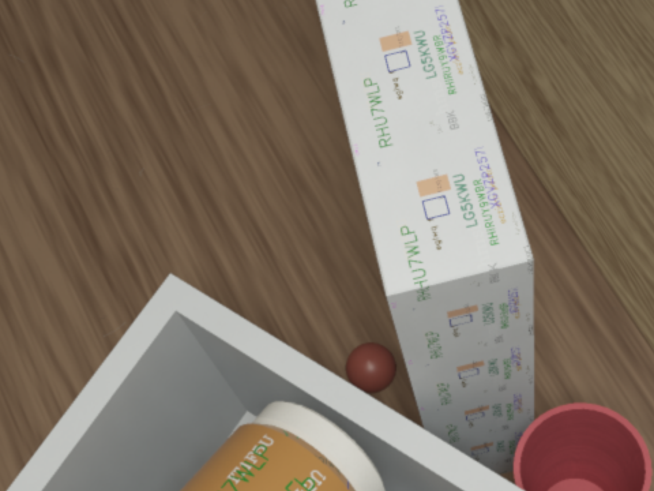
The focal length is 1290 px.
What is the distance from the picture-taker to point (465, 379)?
0.569 meters

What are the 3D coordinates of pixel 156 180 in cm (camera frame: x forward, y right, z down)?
(84.8, -11.2, -4.2)

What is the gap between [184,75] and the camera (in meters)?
0.878

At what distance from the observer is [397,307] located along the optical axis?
478 mm

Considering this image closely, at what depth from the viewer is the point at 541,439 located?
2.142 feet

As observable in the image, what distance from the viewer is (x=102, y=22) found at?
0.906 m

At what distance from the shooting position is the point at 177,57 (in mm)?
885

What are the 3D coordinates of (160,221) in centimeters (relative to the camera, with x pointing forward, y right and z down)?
(83.5, -10.8, -1.5)

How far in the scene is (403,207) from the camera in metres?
0.479

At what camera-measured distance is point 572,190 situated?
181.9 centimetres

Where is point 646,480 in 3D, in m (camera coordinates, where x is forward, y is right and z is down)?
(0.615, 0.155, 0.114)

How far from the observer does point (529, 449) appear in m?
0.644
